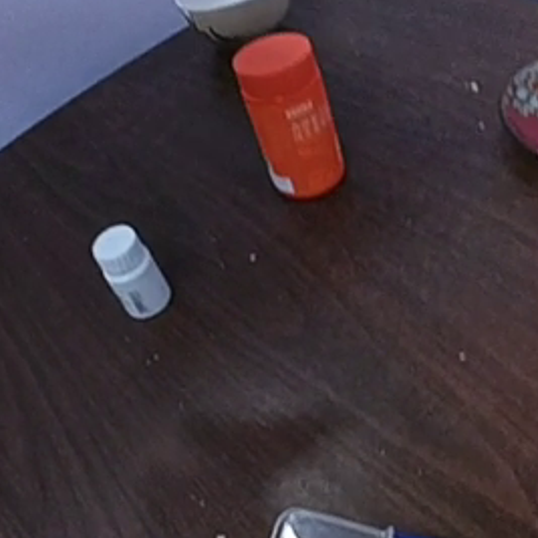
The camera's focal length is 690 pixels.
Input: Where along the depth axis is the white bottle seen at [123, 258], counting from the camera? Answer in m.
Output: 0.406
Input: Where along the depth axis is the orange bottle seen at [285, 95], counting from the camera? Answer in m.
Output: 0.405
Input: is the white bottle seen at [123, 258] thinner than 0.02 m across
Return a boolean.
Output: false
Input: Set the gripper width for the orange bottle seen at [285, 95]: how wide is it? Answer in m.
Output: 0.049
